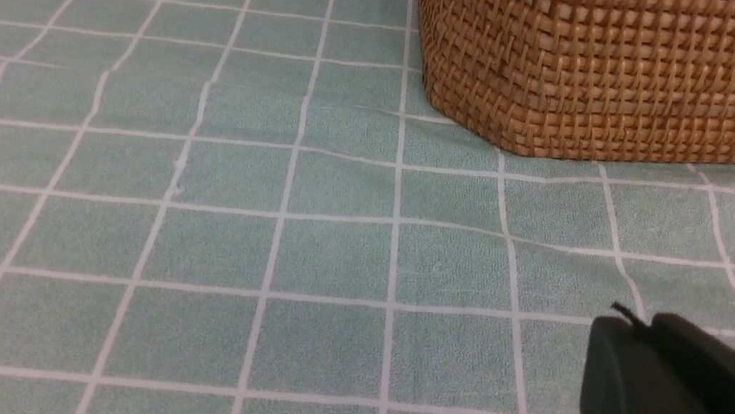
3D distance between pixel 155,47 and pixel 169,215 = 4.9 inches
depth reading for pixel 146,185 = 11.0 inches
nearest pick (pixel 169,215, pixel 28,64) = pixel 169,215
